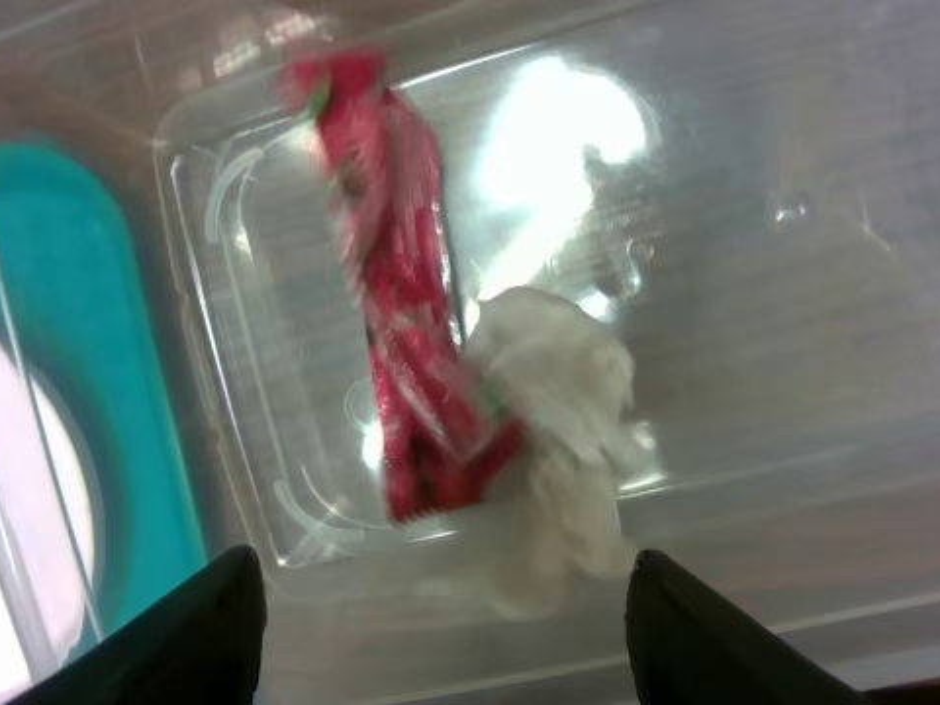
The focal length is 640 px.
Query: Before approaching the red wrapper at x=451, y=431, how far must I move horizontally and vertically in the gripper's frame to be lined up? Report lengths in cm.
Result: 0.2 centimeters right, 4.7 centimeters down
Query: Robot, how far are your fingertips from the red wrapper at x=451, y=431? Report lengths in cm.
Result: 12.8 centimeters
